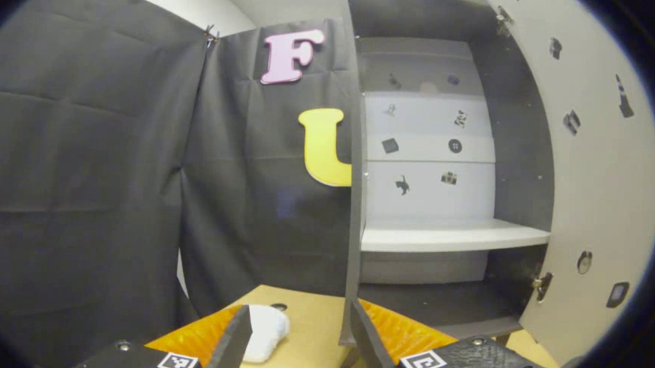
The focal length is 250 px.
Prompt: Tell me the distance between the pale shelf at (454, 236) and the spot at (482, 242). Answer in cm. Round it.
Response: around 6 cm

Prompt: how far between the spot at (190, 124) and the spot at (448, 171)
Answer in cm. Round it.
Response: around 109 cm

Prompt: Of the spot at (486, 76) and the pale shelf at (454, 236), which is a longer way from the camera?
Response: the spot at (486, 76)

